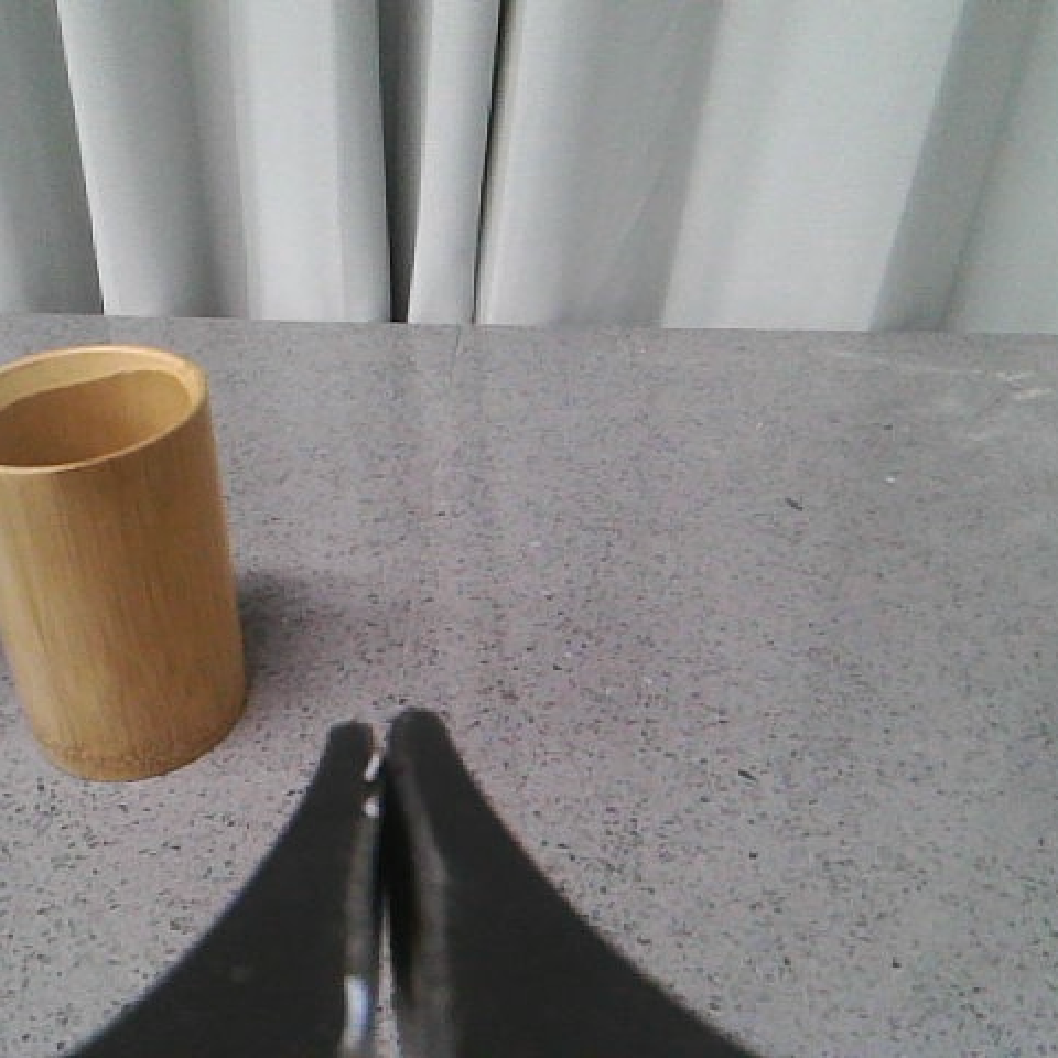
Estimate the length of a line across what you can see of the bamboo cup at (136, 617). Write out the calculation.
Physical span ≈ 14.7 cm
Edge pixels: (53, 351), (182, 763)
Apparent span = √((182 - 53)² + (763 - 351)²) = 432 px
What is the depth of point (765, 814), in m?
0.357
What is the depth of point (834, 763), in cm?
37.3
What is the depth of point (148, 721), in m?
0.362
